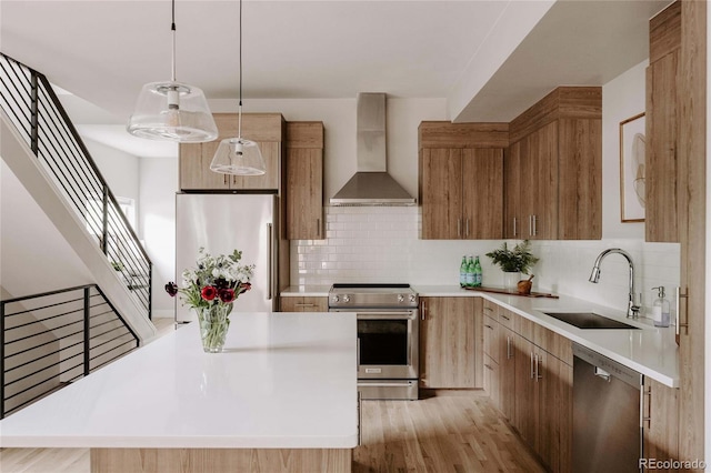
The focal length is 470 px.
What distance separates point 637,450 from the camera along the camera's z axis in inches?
74.7

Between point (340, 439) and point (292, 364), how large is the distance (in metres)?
0.74

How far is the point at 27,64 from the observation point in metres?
3.80

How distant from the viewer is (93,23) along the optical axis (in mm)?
3080

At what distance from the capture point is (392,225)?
4.82 m

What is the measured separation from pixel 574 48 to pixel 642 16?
0.43 metres

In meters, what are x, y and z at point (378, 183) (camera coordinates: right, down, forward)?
(0.22, -0.52, 4.55)

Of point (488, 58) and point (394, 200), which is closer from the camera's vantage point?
point (488, 58)

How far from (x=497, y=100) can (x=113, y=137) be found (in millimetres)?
5496

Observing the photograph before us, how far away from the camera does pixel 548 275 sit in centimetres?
416

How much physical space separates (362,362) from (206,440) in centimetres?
301

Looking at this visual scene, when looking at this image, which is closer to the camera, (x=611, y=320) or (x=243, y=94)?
(x=611, y=320)

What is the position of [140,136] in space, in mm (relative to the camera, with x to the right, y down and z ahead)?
(-784, -367, 1698)

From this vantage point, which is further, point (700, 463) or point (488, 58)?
point (488, 58)

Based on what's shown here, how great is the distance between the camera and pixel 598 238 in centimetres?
321

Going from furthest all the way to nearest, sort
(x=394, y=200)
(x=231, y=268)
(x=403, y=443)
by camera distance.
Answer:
(x=394, y=200) → (x=403, y=443) → (x=231, y=268)

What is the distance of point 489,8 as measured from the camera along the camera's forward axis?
2838 mm

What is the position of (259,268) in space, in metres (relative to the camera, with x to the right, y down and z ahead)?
(-0.85, 0.28, 4.12)

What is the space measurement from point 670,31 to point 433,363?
307cm

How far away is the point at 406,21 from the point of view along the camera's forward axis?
3061 mm

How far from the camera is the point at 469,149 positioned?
4496 mm

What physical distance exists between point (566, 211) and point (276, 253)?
95.2 inches

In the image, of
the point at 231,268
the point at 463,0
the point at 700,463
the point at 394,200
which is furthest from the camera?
the point at 394,200
